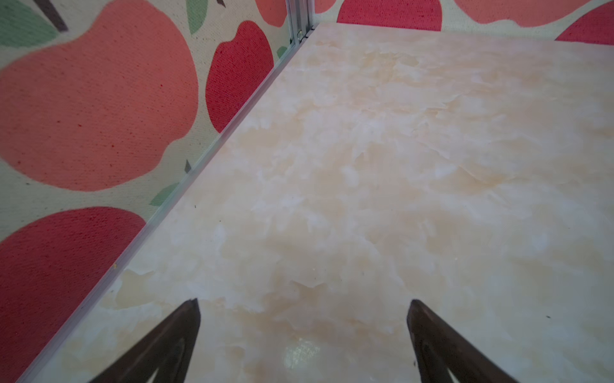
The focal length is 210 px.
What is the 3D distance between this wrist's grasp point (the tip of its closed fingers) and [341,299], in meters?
0.078

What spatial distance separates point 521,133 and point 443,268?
0.553ft

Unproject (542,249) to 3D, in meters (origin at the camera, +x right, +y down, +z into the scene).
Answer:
(0.181, 0.044, 0.162)

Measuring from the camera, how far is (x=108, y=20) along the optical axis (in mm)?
183

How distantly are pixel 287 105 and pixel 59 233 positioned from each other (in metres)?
0.259

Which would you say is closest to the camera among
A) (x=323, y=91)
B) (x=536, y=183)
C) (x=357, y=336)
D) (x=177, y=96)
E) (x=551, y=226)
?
(x=357, y=336)

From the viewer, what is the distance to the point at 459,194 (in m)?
0.192

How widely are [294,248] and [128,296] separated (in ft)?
0.469

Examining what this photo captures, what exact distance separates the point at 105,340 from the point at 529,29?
2.008ft

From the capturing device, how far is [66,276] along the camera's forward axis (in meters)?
0.206

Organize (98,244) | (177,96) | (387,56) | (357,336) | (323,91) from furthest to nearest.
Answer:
1. (387,56)
2. (323,91)
3. (177,96)
4. (98,244)
5. (357,336)

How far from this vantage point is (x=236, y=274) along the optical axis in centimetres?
17.8

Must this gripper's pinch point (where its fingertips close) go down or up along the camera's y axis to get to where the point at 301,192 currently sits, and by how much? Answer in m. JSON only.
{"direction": "up", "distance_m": 0.046}

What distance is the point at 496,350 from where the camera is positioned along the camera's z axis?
0.444 ft

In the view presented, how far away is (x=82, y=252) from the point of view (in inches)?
8.39

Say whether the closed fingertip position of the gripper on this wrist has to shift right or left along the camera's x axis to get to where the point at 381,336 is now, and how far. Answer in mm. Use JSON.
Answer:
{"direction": "right", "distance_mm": 54}

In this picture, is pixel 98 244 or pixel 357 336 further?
pixel 98 244

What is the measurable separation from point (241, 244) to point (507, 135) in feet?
0.925

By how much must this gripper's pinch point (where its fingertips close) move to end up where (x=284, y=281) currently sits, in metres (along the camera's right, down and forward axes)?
(-0.014, 0.019, 0.077)

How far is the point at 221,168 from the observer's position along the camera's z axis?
24.0 centimetres

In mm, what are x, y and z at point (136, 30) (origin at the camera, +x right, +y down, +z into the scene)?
(-157, -139, 203)

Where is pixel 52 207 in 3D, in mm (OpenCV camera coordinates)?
(-214, 17, 184)

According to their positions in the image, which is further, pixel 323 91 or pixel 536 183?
pixel 323 91

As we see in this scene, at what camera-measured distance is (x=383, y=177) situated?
21.0 centimetres

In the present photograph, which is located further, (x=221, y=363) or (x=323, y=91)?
(x=323, y=91)

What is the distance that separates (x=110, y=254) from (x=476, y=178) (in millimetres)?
382

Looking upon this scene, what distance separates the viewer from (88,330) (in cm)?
16.9
